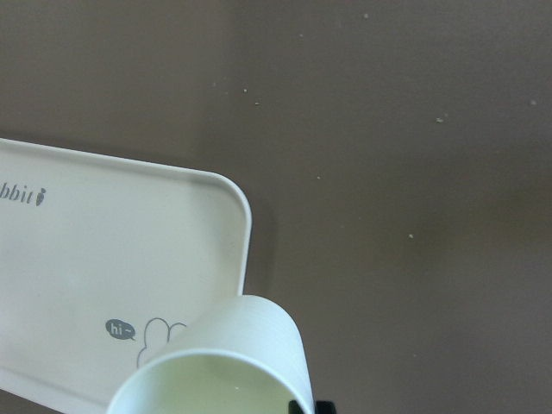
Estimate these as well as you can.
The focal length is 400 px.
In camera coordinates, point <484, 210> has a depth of 25.1 cm.
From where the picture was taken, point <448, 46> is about 25.1 cm away.
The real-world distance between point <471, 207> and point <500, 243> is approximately 2.9 cm.
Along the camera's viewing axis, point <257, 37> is 28.3 cm out.
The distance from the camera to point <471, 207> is 25.3 cm.
